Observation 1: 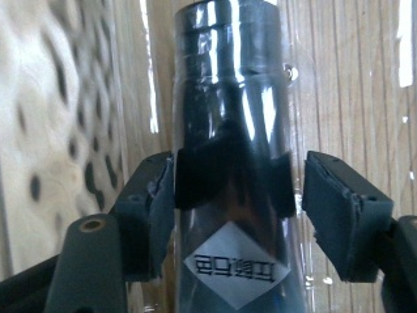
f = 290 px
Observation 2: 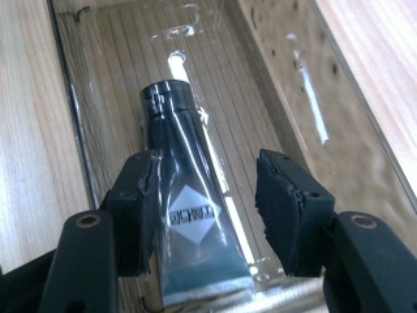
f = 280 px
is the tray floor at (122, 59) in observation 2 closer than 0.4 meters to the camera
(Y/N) Y
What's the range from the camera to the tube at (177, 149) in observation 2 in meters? Roughly 0.179 meters
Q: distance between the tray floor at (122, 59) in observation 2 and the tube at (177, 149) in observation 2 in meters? Roughly 0.109 meters
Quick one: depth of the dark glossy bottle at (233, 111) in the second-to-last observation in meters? Roughly 0.080 meters
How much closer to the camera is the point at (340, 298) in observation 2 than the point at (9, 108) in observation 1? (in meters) 0.063 meters
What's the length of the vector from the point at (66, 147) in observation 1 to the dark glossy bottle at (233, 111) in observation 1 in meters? Roughly 0.087 meters
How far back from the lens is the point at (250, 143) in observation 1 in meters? Roughly 0.080 meters
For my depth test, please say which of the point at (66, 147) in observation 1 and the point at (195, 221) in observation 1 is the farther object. The point at (66, 147) in observation 1
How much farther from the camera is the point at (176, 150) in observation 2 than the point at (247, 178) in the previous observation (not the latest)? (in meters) 0.099 meters
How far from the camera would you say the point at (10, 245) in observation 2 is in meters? Roughly 0.187 meters
